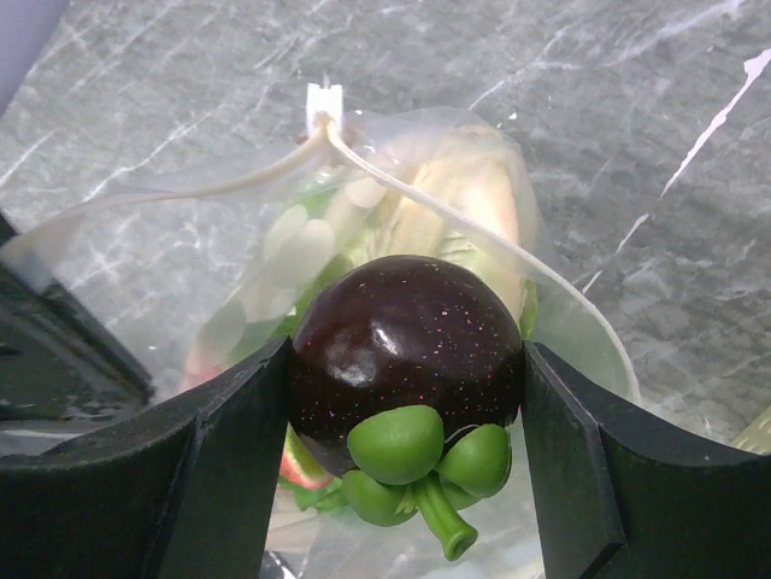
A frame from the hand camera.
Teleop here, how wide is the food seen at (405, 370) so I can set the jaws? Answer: 5.6cm
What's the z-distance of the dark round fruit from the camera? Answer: 11.6cm
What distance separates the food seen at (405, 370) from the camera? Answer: 11.3cm
